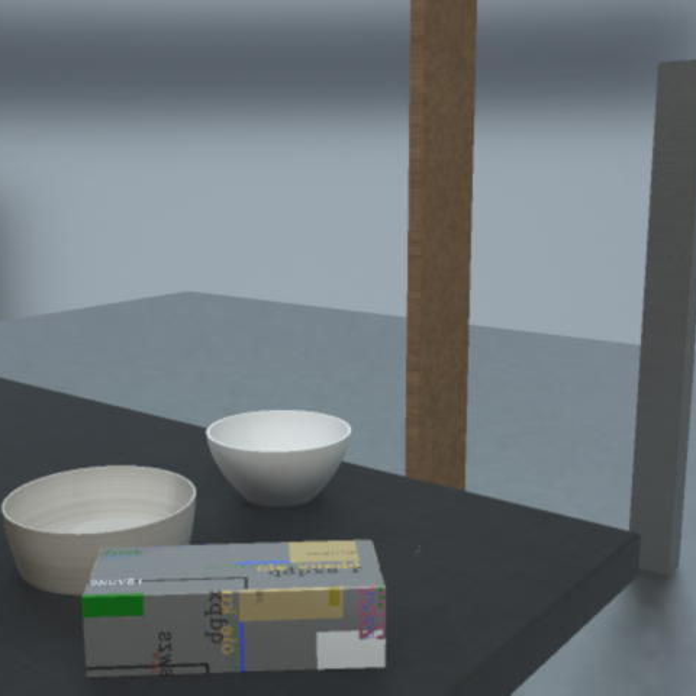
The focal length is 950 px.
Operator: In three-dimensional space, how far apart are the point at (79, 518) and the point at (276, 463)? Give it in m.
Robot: 0.125 m
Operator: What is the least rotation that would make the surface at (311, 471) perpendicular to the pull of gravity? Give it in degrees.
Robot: 66°
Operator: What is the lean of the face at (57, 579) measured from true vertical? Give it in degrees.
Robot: 13°
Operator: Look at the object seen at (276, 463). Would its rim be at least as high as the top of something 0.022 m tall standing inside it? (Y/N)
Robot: Y
